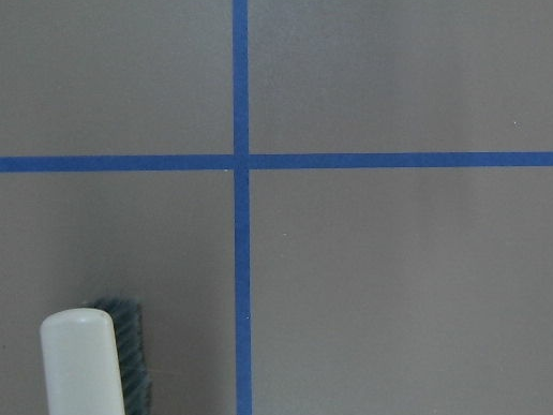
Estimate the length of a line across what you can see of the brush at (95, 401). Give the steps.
True span: about 6.2 cm
Endpoints: (48, 407), (149, 396)
Span in pixels = sqrt((149 - 48)^2 + (407 - 396)^2) = 102 px
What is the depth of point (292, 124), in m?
0.327
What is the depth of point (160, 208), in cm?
32.0
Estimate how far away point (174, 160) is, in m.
0.321
